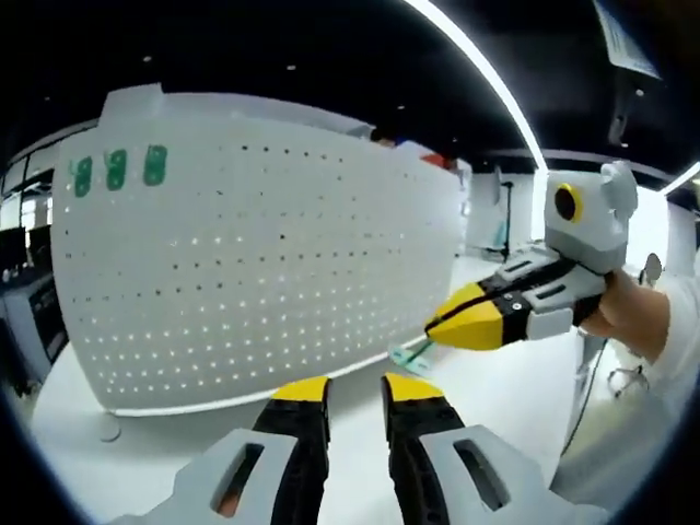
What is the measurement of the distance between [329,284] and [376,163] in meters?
0.190

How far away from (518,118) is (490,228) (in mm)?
2806

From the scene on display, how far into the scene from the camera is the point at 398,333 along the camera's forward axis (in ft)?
1.416

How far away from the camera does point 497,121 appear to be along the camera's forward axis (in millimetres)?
2667

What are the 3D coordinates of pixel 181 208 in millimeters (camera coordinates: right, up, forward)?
(-178, 61, 186)

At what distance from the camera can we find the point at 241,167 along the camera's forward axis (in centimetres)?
21.6

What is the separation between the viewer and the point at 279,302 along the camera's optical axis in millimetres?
277

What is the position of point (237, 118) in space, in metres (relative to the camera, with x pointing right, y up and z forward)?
(-0.128, 0.166, 0.196)

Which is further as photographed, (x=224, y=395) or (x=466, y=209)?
(x=466, y=209)

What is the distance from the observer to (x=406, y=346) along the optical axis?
1.481 feet

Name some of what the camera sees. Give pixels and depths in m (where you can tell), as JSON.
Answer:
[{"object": "white perforated mounting plate", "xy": [263, 273], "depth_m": 0.257}, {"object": "thin green hook assembly", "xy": [413, 351]}, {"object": "white table", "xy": [514, 410], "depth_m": 0.242}]

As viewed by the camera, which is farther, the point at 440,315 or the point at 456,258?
the point at 456,258

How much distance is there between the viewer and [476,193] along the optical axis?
469.1 cm

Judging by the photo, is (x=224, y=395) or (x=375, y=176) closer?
(x=224, y=395)

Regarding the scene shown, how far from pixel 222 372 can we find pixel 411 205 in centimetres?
38.8

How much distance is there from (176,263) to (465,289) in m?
0.271

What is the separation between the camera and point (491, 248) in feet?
6.062

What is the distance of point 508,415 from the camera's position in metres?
0.236
